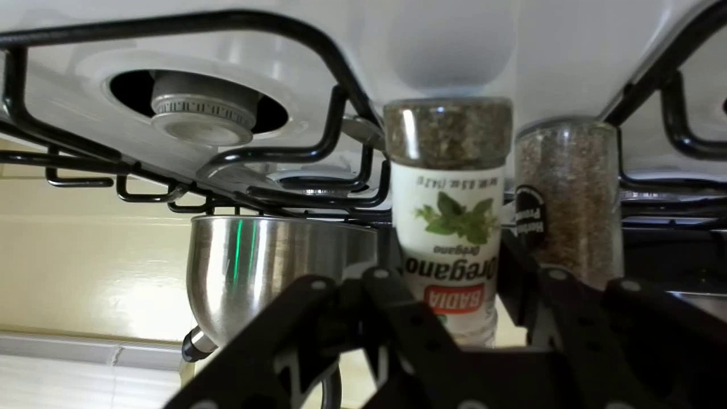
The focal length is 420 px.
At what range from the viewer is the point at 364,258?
40.5 cm

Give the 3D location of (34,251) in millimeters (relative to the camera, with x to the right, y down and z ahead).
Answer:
(-873, 120, 1096)

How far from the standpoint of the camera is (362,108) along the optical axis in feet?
0.612

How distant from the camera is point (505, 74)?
0.497 ft

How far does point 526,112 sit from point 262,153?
0.116 metres

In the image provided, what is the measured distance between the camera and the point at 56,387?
925 mm

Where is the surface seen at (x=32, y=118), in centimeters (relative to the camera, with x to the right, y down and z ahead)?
(-12.8, -3.4, 16.0)

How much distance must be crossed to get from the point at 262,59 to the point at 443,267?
120 mm

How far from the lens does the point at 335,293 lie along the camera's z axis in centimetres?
11.7

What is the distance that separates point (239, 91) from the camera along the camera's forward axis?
0.789ft

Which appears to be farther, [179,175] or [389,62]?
[179,175]

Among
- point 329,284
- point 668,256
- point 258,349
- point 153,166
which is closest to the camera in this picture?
point 258,349

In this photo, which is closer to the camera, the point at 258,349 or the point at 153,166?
the point at 258,349

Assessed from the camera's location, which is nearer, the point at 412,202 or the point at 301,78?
the point at 412,202

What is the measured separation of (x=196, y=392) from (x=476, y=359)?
5.8 cm

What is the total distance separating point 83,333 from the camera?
0.998 meters

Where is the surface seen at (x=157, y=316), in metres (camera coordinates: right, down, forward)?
(-0.481, 0.254, 0.957)

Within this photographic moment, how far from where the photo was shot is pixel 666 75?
137 mm

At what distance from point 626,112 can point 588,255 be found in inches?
2.29

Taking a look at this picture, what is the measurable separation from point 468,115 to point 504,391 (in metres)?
0.076

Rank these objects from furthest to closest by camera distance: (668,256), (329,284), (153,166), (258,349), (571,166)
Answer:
(153,166)
(668,256)
(571,166)
(329,284)
(258,349)

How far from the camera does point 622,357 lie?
8.4 cm

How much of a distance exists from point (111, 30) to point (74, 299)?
44.81 inches
